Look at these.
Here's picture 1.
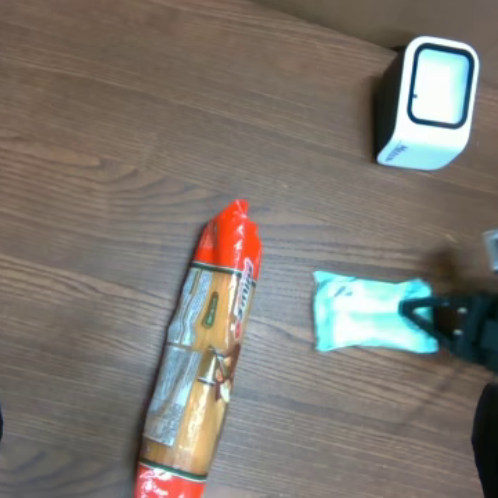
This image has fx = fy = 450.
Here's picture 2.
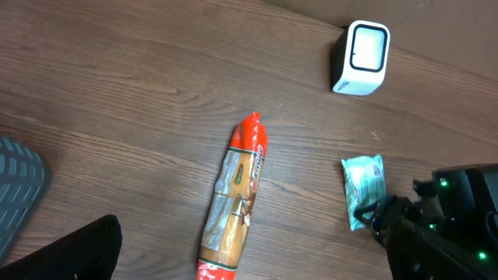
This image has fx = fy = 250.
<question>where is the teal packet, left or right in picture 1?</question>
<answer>right</answer>
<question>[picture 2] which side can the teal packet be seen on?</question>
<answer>right</answer>
